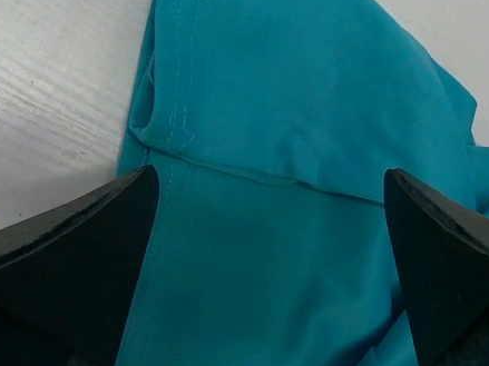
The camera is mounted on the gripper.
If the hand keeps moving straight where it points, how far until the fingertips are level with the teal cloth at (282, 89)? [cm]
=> 6.2
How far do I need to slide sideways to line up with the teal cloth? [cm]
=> 0.2 to the right
